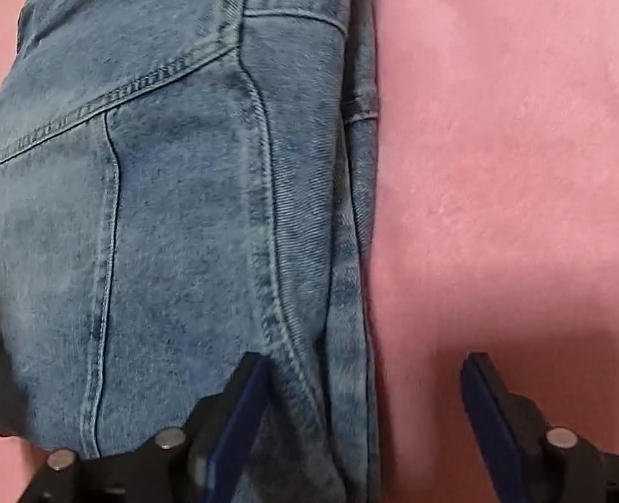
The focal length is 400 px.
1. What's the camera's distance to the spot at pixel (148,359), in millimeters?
It's about 137 millimeters away.
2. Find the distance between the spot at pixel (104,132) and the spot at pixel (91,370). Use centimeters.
approx 9.9 centimeters
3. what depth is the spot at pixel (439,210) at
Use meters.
Its depth is about 0.146 meters.
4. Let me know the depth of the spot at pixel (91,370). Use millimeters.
144 millimeters from the camera.
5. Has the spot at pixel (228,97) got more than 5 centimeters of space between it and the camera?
yep
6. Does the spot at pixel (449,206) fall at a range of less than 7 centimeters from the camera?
nope
